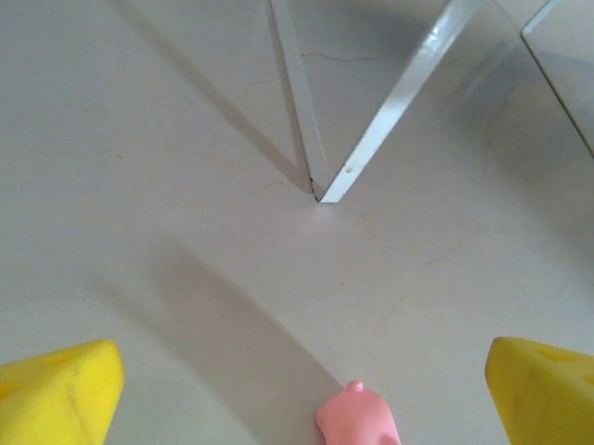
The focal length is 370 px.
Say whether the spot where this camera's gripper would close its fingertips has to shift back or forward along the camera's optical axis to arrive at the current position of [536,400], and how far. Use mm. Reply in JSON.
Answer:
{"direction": "back", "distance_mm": 18}

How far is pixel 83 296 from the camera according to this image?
0.147 meters

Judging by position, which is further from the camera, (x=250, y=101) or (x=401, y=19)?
(x=401, y=19)

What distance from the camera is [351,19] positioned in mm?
296

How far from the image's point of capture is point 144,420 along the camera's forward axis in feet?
0.442

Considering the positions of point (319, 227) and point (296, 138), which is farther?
point (296, 138)

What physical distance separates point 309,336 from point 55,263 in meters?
0.113

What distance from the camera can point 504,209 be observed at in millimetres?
253

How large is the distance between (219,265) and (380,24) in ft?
0.842

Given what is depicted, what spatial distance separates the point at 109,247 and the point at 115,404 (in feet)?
0.270

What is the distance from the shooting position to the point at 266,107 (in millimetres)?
224

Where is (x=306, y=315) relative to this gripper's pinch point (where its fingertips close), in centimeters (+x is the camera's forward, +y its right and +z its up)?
(7.9, 0.3, -1.0)

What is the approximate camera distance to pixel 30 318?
137 millimetres

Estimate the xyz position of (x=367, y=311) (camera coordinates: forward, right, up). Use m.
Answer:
(0.184, 0.035, -0.045)

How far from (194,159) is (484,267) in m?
0.182

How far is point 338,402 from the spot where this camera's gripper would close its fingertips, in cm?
6.1

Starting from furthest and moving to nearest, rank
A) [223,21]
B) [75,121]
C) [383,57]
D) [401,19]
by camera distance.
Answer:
[401,19] → [383,57] → [223,21] → [75,121]

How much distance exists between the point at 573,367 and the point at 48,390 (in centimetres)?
10.3

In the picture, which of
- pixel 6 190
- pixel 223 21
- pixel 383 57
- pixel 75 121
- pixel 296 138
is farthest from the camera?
pixel 383 57

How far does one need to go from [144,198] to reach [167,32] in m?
0.120

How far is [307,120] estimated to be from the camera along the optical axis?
229 millimetres

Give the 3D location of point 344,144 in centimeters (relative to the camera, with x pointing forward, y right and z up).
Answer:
(23.1, 3.0, 4.9)

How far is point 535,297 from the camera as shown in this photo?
225 millimetres

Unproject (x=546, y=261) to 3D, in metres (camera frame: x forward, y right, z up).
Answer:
(0.243, 0.167, -0.027)

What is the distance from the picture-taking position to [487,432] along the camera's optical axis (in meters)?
0.176

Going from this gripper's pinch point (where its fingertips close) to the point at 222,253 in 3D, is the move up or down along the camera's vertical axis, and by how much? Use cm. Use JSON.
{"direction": "up", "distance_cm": 2.0}

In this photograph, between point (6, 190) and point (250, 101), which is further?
point (250, 101)
